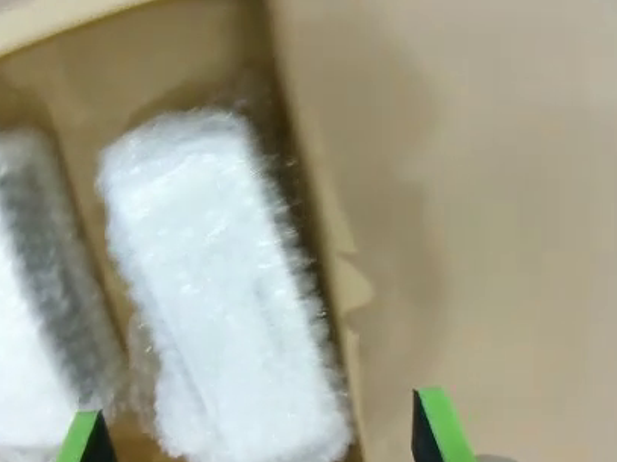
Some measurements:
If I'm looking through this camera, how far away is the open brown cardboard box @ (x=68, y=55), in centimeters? 23.6cm.
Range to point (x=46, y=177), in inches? 9.2in.
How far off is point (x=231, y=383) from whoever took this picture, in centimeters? 19.1cm.
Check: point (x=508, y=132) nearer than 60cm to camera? Yes.
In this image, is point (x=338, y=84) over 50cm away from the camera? No.
